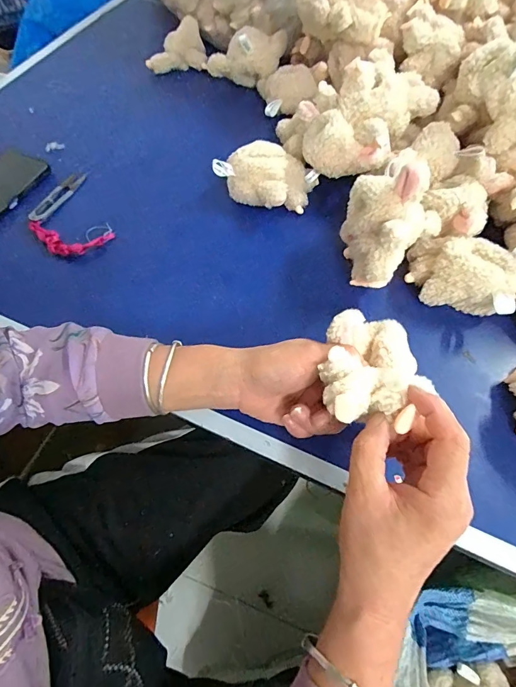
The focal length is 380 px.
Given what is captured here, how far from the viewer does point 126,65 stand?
65.4 cm

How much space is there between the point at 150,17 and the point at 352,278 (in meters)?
0.704

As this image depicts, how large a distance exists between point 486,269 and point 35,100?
70.8 cm

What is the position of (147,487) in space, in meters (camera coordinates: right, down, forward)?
(-0.124, 0.161, 0.428)

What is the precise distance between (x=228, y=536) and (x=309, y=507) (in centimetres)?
18.4

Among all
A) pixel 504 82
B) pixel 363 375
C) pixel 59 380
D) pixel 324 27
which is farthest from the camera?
pixel 324 27

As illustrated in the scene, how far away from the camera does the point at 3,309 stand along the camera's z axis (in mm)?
441

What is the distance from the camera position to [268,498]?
0.458 meters

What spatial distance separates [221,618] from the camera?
0.739m

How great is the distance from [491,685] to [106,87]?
1.045 m

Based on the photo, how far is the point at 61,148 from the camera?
1.828 ft

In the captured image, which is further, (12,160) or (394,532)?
(12,160)

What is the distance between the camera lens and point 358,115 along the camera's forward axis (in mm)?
441

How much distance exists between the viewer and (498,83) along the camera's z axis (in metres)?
0.387

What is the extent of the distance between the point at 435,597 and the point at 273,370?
1.520 ft

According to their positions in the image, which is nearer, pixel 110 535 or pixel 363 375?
pixel 363 375

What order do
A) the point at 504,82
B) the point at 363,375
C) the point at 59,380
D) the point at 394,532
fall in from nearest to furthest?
the point at 394,532, the point at 363,375, the point at 59,380, the point at 504,82

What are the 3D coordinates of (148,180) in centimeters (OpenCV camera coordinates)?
(-15.2, -22.6, 53.2)

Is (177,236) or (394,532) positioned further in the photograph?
(177,236)

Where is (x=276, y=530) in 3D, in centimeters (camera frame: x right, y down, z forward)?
(4.0, 39.4, 80.6)

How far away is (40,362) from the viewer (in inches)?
12.99

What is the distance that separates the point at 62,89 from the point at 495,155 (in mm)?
661

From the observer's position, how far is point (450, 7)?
492 mm
